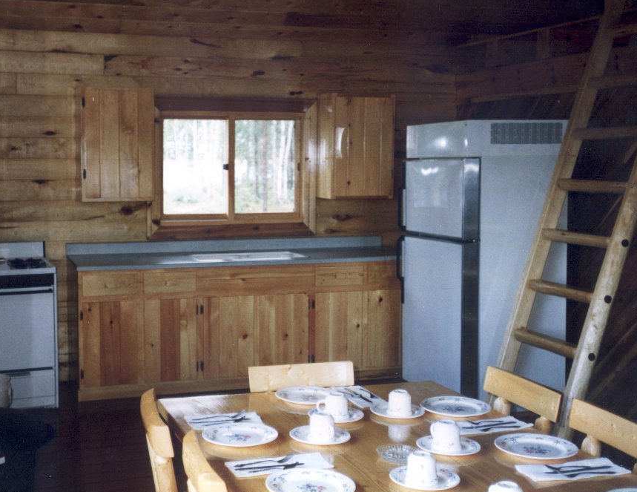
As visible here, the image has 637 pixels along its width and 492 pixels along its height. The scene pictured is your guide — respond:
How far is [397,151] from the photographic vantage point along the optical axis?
20.2ft

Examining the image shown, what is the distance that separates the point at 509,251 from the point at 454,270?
1.11 feet

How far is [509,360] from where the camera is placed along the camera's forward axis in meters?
4.00

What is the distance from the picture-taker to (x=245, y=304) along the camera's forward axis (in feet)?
17.4

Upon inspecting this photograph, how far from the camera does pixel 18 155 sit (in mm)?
5399

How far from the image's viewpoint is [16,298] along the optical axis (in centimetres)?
481

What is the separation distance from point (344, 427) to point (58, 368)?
3493mm

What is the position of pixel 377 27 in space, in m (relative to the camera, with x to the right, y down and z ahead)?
(0.40, -1.48, 5.67)

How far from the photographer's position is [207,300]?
522 centimetres

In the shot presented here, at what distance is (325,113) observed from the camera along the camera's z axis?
229 inches

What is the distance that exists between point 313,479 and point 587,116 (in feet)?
8.45

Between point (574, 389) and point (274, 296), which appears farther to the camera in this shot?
point (274, 296)

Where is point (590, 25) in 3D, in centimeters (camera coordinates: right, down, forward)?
(164, -133, 502)

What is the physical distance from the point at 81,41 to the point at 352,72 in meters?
1.87

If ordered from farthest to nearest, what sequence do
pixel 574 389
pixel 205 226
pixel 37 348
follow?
pixel 205 226 → pixel 37 348 → pixel 574 389

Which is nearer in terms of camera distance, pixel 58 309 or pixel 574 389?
pixel 574 389

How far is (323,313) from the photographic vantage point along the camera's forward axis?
5.47 m

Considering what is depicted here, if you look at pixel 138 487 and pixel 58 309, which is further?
pixel 58 309

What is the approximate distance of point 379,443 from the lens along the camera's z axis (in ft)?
7.75

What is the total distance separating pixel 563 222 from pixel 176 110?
2.68 m

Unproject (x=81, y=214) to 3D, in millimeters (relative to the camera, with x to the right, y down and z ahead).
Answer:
(-1563, -211, 5538)

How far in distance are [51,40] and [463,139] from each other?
2.72m

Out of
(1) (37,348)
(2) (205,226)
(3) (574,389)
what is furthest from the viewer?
(2) (205,226)
